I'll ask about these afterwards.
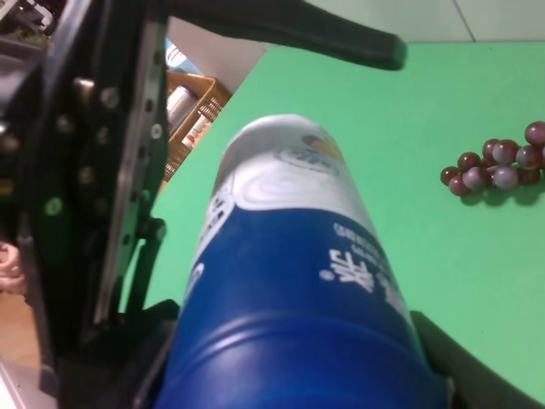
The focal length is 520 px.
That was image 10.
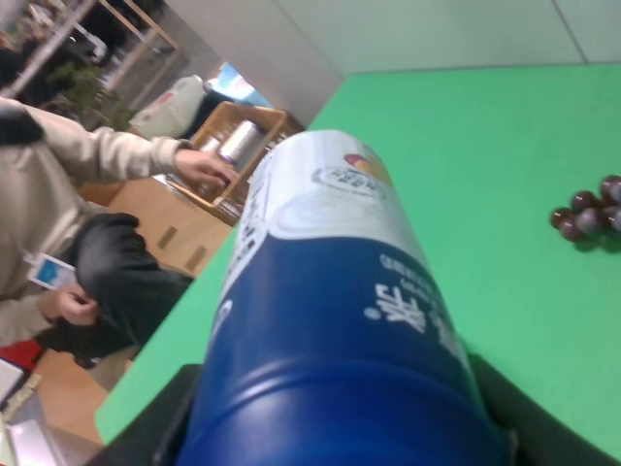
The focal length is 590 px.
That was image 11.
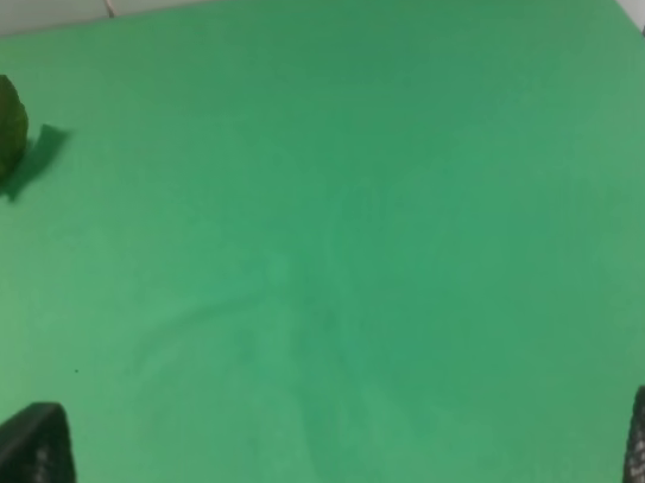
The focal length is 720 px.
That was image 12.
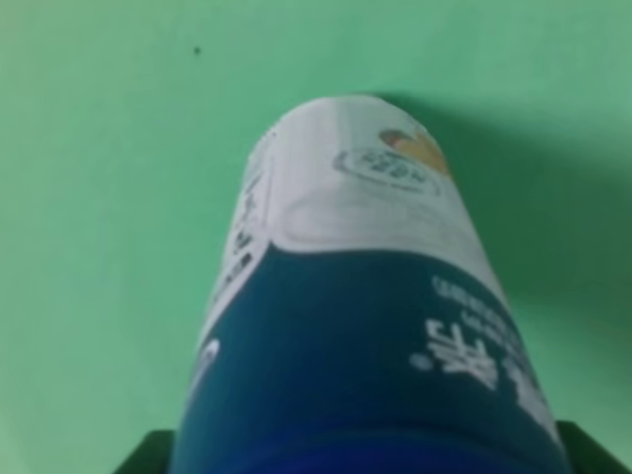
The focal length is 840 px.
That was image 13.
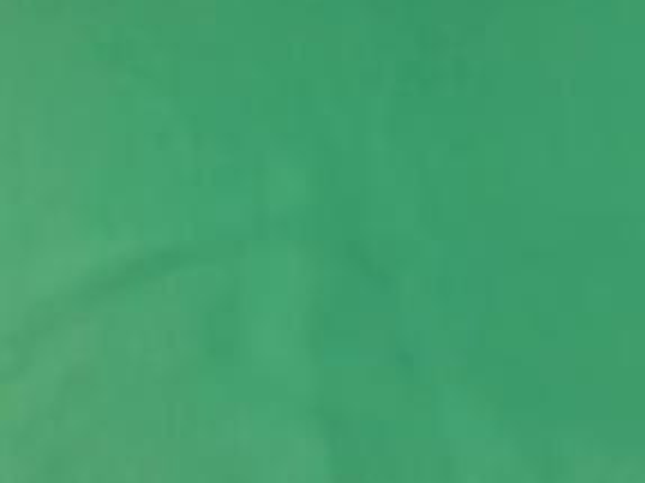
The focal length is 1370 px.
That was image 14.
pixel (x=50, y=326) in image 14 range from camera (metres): 0.436
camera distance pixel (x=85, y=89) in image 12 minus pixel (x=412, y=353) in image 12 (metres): 0.175
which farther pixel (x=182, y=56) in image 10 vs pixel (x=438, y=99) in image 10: pixel (x=182, y=56) in image 10
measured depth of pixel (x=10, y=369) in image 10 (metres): 1.693
